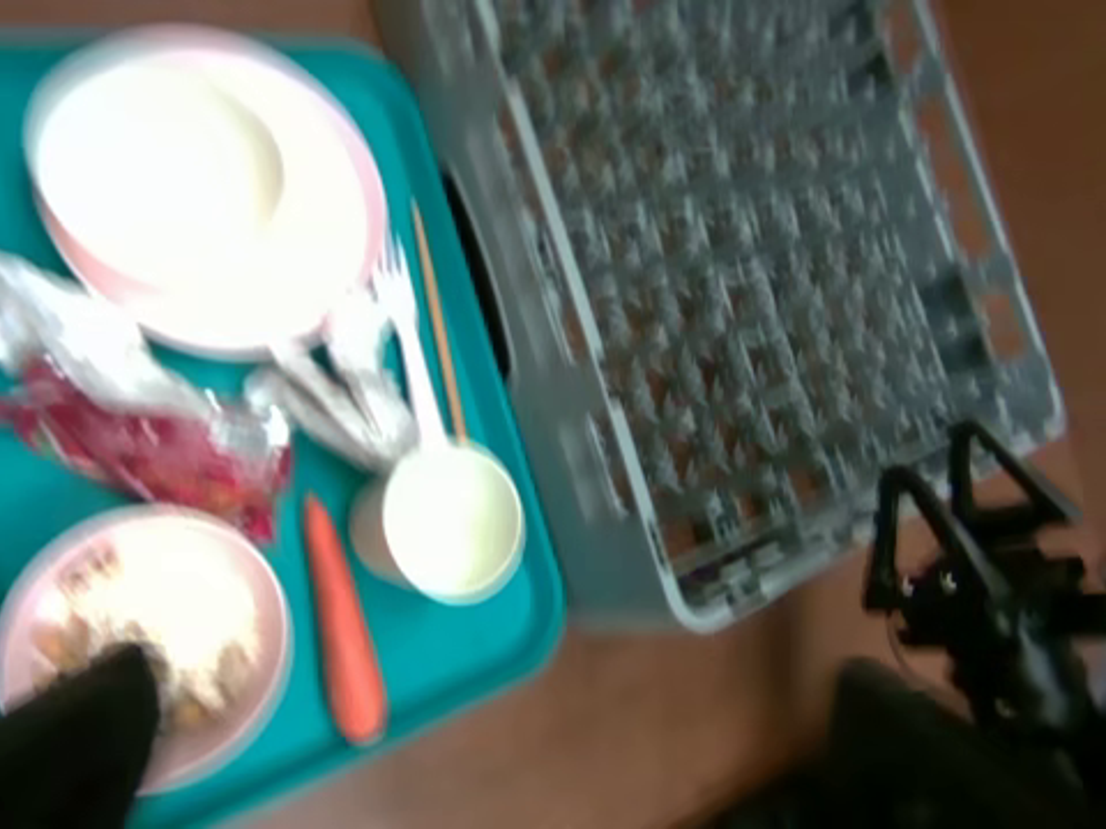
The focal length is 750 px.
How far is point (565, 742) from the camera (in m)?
0.47
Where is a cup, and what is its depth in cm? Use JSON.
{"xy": [438, 514], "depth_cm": 37.7}
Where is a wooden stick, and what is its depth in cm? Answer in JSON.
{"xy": [429, 275], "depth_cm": 48.0}
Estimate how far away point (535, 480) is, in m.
0.48
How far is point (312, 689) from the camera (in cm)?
40.4
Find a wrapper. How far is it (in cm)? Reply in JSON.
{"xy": [102, 411], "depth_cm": 35.5}
